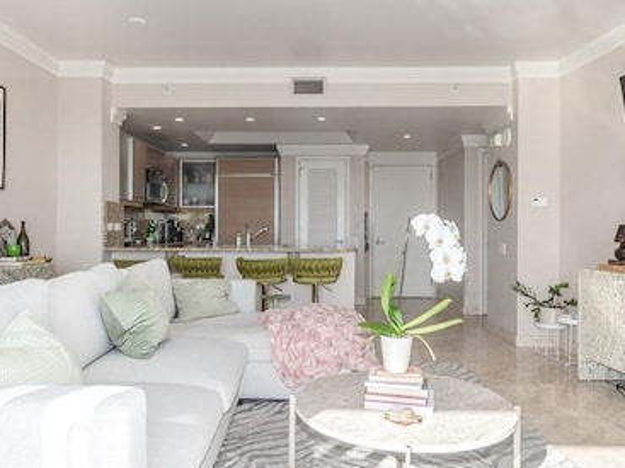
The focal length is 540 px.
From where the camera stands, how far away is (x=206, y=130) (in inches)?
262

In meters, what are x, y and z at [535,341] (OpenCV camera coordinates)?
(2.10, 1.01, 5.19)

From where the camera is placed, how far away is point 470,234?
728cm

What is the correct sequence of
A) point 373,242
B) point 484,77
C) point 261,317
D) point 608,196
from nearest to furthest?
1. point 261,317
2. point 608,196
3. point 484,77
4. point 373,242

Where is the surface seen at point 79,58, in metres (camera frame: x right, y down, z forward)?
(-2.14, -1.60, 4.88)

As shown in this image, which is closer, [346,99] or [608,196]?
[608,196]

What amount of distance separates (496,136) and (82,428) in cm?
567

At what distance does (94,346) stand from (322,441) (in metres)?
1.24

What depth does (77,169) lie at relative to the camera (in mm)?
5066

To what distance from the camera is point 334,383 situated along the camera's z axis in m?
2.40

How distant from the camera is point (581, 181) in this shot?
478cm

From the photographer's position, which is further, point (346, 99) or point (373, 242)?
point (373, 242)

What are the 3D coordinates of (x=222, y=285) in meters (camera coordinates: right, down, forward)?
(-0.65, 0.36, 3.87)

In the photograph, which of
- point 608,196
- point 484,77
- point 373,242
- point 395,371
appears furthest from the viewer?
point 373,242

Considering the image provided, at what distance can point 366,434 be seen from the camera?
1.84 m

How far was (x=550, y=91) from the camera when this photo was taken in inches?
201

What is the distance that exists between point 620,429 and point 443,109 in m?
3.31

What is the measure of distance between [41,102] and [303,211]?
4.13m

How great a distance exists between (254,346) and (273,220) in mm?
4861

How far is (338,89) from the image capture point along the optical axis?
5.26 m

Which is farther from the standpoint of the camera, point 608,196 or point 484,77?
point 484,77

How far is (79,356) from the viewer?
2390 millimetres

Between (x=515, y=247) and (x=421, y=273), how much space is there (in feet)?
11.4
